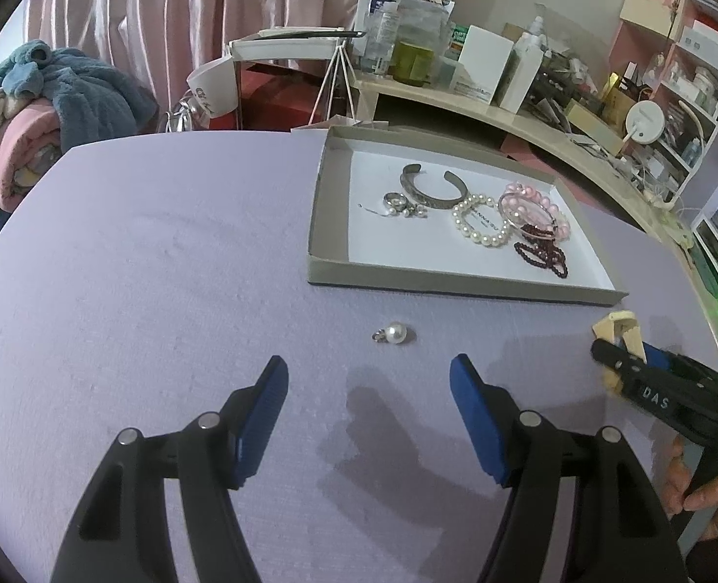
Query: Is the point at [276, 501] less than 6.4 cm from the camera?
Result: no
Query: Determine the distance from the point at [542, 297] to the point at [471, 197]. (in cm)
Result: It comes to 12.0 cm.
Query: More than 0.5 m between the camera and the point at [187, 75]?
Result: yes
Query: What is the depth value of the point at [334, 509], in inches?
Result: Close to 4.7 in.
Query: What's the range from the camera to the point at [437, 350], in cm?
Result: That's 17.9 cm.
